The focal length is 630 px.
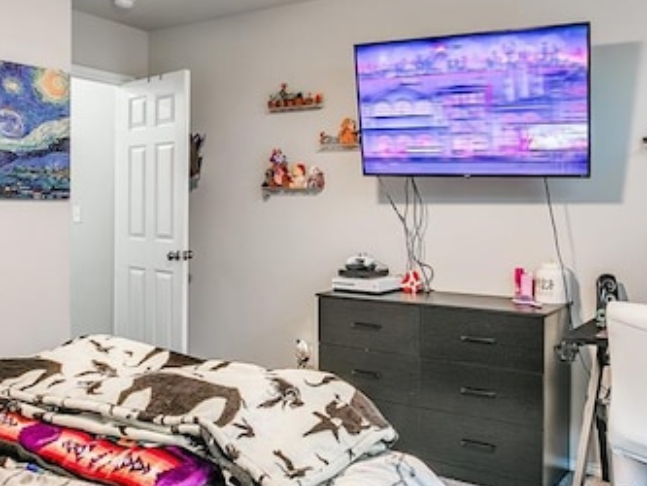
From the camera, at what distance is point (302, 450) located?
1.47 meters

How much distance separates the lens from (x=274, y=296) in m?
4.15

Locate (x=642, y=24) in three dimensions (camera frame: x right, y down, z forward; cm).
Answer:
(149, -103, 270)

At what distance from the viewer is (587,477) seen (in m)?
2.89

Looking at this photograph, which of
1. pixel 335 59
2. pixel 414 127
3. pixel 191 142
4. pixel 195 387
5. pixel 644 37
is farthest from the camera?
pixel 191 142

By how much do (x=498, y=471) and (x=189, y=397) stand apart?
5.80ft

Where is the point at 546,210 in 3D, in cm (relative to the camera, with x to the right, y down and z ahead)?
(113, -16, 304)

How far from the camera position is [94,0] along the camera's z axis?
403 centimetres

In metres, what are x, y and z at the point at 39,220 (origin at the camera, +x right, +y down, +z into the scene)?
(-1.35, -0.12, 3.33)

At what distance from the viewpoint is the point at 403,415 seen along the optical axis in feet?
10.2

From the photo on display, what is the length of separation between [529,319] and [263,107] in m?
2.27

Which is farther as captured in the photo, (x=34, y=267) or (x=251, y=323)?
(x=251, y=323)

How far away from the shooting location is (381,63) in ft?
10.5

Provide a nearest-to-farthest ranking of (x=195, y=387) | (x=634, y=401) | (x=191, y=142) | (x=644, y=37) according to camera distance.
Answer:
(x=195, y=387), (x=634, y=401), (x=644, y=37), (x=191, y=142)

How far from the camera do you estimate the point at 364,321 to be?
3.22 metres

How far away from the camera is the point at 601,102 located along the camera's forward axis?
283 cm

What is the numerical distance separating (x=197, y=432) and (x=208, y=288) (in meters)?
3.03

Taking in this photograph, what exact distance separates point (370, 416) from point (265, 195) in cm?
262

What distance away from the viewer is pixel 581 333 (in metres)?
2.49

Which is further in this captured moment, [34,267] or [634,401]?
[34,267]

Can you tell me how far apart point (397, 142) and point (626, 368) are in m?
1.65

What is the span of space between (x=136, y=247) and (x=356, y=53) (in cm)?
208
